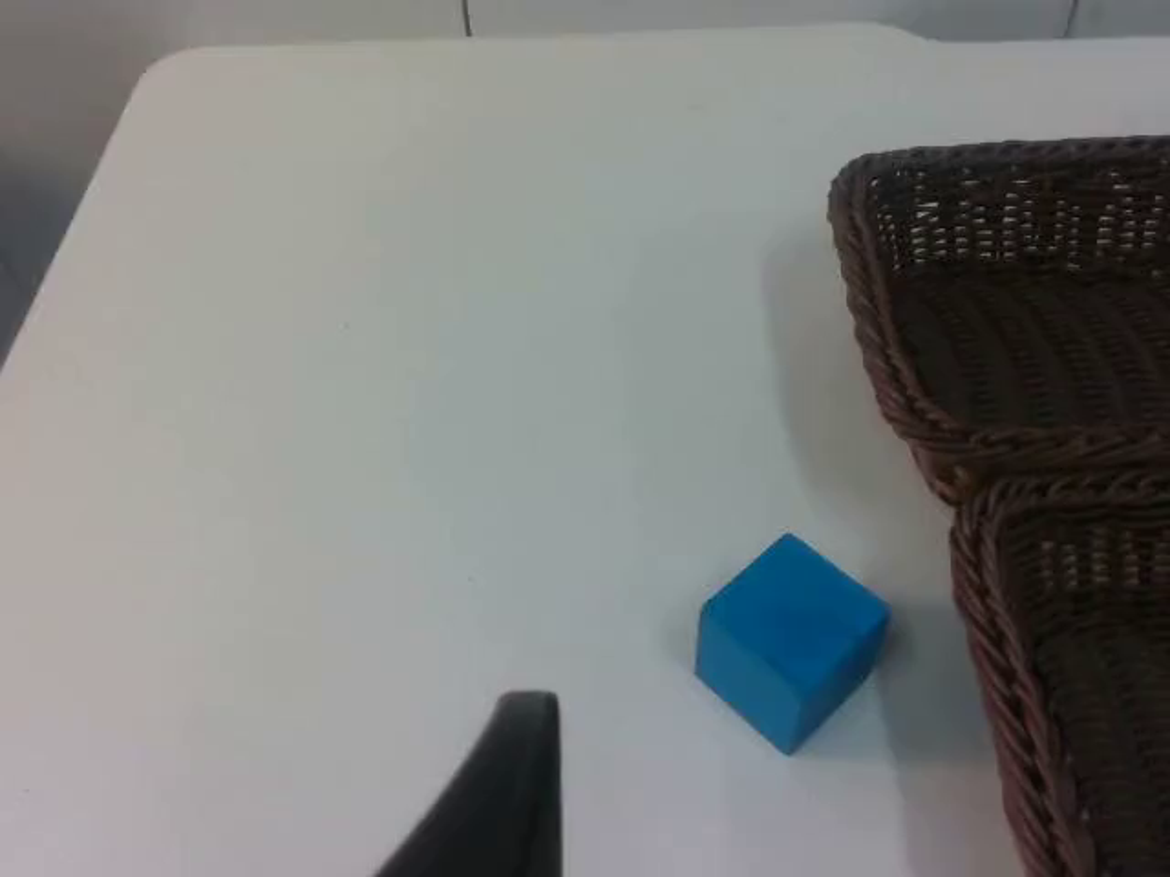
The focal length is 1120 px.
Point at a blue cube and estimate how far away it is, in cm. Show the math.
Position in the image: (790, 636)
Opposite edges: (728, 703), (846, 574)
Size in pixels = √((846 - 728)² + (703 - 574)²) = 175 px
True size ≈ 6.7 cm
Distance from the camera = focal length · true size / size in pixels = 1120 · 6.7 / 175 = 42.9 cm
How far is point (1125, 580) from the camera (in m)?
0.430
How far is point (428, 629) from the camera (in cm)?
45.6
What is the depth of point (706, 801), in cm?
40.6
